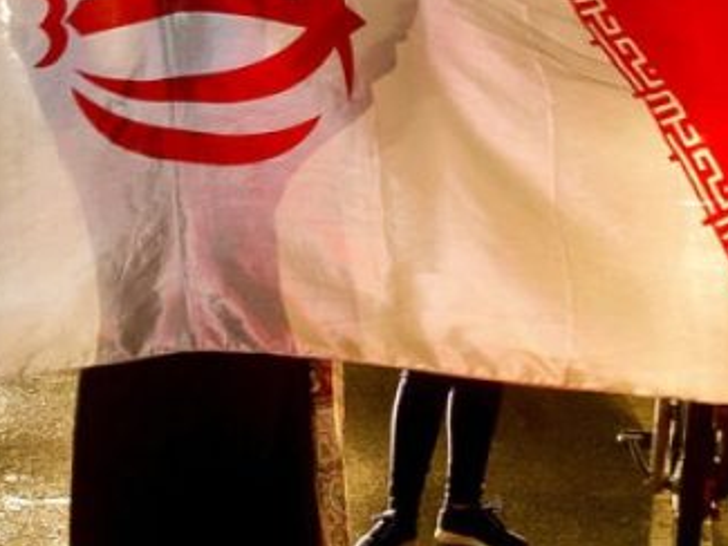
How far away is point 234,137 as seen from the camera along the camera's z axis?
11.3ft

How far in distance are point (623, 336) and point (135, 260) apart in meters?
0.90

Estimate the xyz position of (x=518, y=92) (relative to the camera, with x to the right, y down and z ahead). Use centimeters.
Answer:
(28, -33, 361)

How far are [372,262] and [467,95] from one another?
36cm

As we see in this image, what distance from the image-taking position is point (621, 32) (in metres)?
3.62

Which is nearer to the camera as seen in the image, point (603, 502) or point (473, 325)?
point (473, 325)

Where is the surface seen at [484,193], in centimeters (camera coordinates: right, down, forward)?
(22, -14, 359)

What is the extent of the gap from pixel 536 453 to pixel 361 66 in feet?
21.5

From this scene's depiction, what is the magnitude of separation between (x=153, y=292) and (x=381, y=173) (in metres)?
0.48

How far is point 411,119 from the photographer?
3568 mm

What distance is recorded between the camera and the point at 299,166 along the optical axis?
349 cm

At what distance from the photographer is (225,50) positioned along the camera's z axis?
11.3 ft

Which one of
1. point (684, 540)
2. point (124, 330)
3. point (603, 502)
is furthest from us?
point (603, 502)

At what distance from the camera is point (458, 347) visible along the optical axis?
141 inches

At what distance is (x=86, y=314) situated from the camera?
11.2 feet

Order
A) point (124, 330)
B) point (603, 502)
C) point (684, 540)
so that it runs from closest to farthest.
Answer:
point (124, 330) → point (684, 540) → point (603, 502)

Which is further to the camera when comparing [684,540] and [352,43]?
[684,540]

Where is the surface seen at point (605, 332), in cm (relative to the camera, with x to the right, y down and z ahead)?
(43, 11, 360)

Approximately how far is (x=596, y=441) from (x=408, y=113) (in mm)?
6871

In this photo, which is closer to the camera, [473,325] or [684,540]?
[473,325]

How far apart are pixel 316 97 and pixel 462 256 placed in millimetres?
395

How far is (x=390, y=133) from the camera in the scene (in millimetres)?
3553

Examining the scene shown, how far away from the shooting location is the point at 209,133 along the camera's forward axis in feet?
11.3
